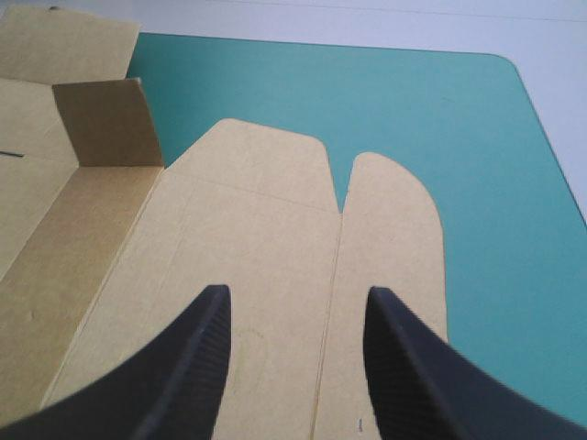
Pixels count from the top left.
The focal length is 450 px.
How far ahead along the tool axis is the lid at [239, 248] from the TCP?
279mm

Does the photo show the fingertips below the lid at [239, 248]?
yes

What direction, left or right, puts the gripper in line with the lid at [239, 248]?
left

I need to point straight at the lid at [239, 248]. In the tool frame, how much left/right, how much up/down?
52mm left and 122mm down

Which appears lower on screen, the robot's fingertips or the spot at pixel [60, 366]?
the spot at pixel [60, 366]

